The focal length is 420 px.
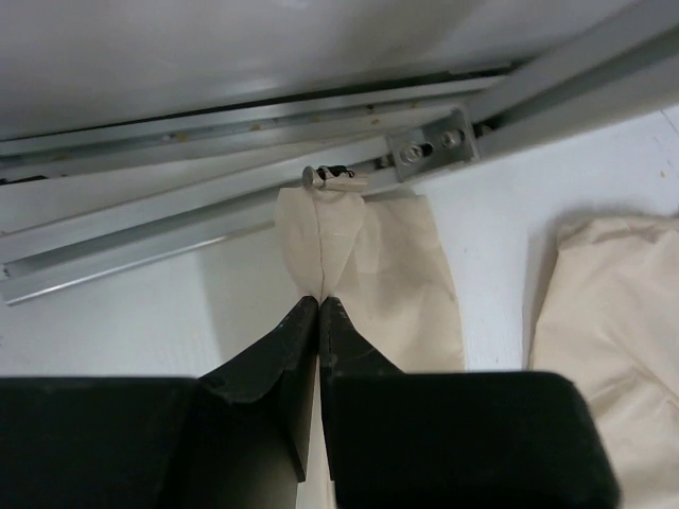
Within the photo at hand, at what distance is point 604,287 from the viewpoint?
383 mm

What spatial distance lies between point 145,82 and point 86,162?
10.0cm

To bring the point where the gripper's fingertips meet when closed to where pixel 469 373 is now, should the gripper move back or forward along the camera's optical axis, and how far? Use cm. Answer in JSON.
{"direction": "back", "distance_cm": 11.4}

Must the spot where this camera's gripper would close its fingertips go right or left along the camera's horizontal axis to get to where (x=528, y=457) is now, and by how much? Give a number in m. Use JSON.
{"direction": "right", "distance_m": 0.020}

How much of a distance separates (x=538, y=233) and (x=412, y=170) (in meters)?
0.155

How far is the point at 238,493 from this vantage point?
0.043 metres

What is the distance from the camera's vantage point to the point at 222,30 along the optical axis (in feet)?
0.682

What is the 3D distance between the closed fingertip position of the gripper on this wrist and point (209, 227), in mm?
132

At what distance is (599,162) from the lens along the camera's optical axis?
1.242 ft

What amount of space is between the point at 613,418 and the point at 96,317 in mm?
452

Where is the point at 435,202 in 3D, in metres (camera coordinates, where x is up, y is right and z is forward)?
(0.048, 0.076, 0.337)

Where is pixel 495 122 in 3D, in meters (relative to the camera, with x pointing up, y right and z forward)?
(0.079, 0.088, 0.235)

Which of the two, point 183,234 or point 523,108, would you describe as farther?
point 183,234

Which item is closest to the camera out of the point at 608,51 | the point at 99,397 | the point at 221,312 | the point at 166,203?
the point at 99,397

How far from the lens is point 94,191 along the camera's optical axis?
272 mm

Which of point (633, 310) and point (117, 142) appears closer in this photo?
point (117, 142)

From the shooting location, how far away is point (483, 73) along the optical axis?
0.395 m

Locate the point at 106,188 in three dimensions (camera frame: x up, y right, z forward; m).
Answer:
(0.048, -0.157, 0.274)

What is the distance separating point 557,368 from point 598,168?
0.187 meters

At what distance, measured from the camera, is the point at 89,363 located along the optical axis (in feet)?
0.900

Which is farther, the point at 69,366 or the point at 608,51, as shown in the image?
the point at 69,366

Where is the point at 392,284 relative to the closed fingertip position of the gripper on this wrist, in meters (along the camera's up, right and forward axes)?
(-0.002, 0.042, 0.156)

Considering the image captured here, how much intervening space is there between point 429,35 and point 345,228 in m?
0.193

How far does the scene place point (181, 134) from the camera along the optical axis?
329mm

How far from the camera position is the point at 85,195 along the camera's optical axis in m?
0.271

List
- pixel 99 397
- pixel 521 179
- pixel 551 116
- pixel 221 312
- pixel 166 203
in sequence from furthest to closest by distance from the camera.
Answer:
pixel 521 179 > pixel 221 312 > pixel 166 203 > pixel 551 116 > pixel 99 397

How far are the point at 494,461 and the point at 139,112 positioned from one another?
1.120 ft
